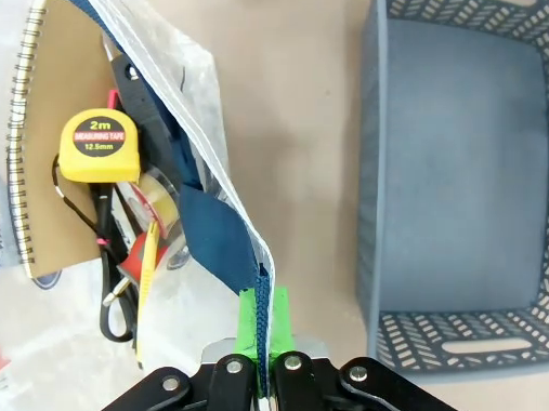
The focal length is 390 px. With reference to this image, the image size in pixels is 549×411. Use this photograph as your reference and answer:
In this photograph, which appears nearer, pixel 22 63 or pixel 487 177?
pixel 22 63

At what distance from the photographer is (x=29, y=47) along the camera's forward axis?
8.45 inches

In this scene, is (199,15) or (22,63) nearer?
(22,63)

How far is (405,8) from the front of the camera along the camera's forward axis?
0.316 m

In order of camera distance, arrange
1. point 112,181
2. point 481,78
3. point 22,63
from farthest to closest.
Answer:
point 481,78, point 112,181, point 22,63

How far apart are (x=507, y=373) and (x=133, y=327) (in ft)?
0.987

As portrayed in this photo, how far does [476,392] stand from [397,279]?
0.568 ft

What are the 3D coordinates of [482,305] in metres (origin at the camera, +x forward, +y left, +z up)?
(0.354, -0.213, -0.101)

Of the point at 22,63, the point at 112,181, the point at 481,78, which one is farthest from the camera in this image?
the point at 481,78

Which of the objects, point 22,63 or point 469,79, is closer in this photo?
point 22,63

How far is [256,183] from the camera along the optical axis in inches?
14.45

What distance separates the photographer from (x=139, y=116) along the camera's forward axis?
0.921 feet

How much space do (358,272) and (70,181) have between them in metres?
0.251

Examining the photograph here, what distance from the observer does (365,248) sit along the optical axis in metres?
0.290

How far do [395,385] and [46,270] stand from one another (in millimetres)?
255

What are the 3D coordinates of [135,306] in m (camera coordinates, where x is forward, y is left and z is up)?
(0.307, 0.117, -0.084)

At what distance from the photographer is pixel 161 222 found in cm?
28.6

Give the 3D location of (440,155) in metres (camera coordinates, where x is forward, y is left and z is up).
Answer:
(0.352, -0.158, 0.050)

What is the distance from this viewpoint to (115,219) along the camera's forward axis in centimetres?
29.8

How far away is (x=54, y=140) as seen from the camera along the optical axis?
0.249 m

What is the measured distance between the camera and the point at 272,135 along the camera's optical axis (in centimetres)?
36.5

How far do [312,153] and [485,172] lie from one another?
0.173 metres

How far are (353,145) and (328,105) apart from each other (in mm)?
45
